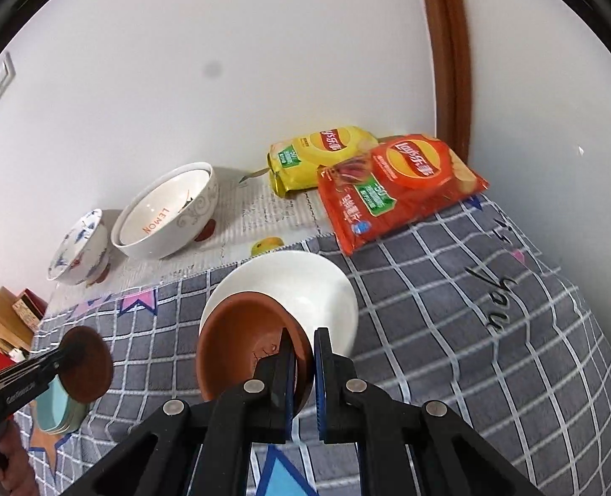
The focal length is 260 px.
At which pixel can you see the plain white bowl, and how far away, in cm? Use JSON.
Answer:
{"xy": [308, 294], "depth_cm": 21.5}

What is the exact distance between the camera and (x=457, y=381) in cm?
15.8

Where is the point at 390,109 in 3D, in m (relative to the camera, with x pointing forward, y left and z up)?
(0.428, -0.161, 0.269)

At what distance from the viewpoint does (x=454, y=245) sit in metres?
0.253

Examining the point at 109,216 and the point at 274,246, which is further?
the point at 109,216

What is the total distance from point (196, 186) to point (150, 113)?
0.166 meters

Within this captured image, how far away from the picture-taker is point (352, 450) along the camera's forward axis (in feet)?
0.478

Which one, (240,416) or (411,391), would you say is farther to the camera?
(411,391)

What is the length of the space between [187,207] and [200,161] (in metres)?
0.177

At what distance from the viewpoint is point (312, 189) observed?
38.1 centimetres

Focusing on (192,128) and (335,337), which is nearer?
(335,337)

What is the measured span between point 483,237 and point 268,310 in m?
0.257

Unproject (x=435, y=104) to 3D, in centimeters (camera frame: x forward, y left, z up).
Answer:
(42.5, -26.3, 30.0)

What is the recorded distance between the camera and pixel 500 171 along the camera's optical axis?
0.365m

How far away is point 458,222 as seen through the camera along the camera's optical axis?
27.3 cm

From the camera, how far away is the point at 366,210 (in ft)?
0.830

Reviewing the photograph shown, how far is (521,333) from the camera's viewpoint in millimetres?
156

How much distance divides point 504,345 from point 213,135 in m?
0.497
